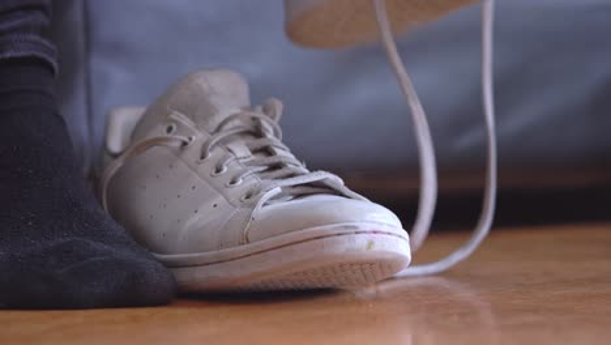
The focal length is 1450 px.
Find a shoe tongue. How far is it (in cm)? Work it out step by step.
Position in the image: (197, 101)
Endpoints: (136, 126), (247, 84)
Size in the image = √((247 − 136)² + (126 − 84)²) = 119 px
Physical size ≈ 8.1 cm
Distance = focal length × physical size ÷ size in the image = 1450 × 8.1 ÷ 119 = 98.7 cm
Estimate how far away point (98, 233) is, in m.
0.890
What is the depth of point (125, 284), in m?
0.848
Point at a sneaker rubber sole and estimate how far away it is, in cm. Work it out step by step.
Position in the image: (297, 260)
Endpoints: (174, 273), (409, 250)
Size in the image = √((409 − 174)² + (273 − 250)²) = 236 px
Physical size ≈ 13.9 cm
Distance = focal length × physical size ÷ size in the image = 1450 × 13.9 ÷ 236 = 85.4 cm
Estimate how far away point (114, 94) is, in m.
1.277
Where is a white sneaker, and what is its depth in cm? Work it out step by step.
Position in the image: (238, 196)
Endpoints: (110, 131), (392, 275)
Size in the image = √((392 − 110)² + (275 − 131)²) = 317 px
Physical size ≈ 20.0 cm
Distance = focal length × physical size ÷ size in the image = 1450 × 20.0 ÷ 317 = 91.5 cm
